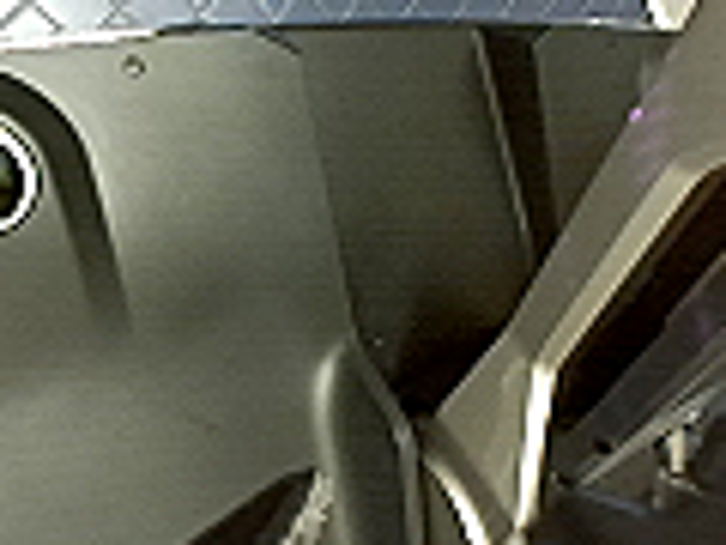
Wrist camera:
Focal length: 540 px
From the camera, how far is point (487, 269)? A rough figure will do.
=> about 43 cm
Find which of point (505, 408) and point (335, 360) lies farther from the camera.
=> point (335, 360)
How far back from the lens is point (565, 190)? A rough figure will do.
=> about 44 cm
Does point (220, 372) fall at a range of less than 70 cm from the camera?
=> yes
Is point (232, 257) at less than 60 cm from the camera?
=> yes
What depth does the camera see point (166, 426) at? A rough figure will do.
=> about 29 cm
